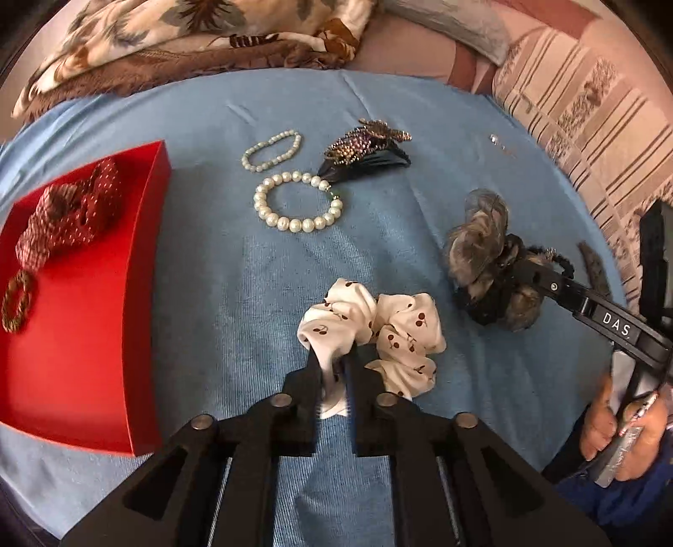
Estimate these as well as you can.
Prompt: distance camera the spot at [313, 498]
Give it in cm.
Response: 10.6 centimetres

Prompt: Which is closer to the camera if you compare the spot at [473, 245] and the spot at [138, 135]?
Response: the spot at [473, 245]

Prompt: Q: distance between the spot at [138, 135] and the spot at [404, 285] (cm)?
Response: 34.4 centimetres

